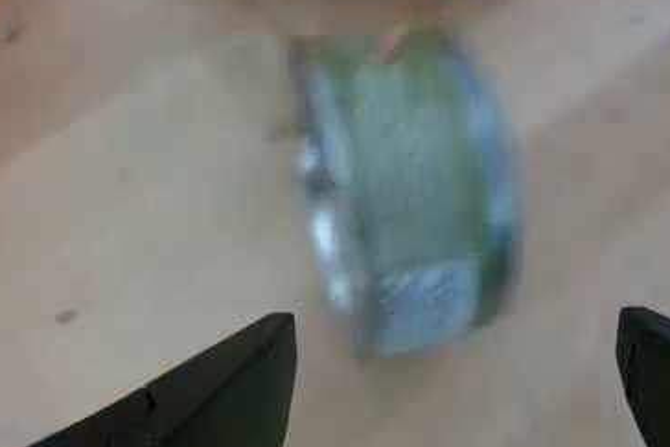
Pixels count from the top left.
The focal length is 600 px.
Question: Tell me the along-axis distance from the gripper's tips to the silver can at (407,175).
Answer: That'd be 3.0 cm.

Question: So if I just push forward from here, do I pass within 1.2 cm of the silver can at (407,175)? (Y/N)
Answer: N

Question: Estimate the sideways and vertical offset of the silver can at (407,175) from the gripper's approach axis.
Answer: The gripper should go 0.8 cm left and 2.1 cm up.

